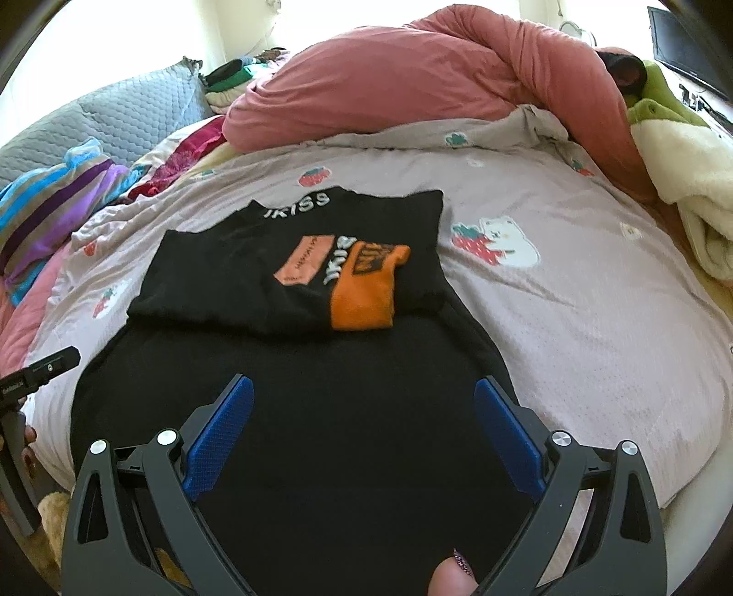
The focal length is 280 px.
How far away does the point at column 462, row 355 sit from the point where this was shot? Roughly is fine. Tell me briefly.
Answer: From the lens, the point at column 462, row 355 is about 18 cm away.
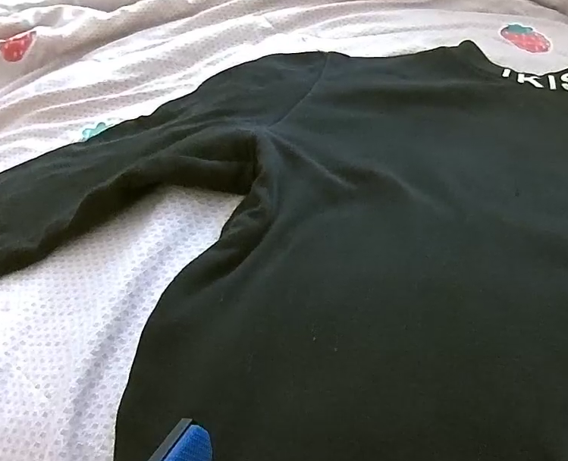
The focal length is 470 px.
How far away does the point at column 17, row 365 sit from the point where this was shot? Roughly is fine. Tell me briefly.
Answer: From the lens, the point at column 17, row 365 is about 19 cm away.
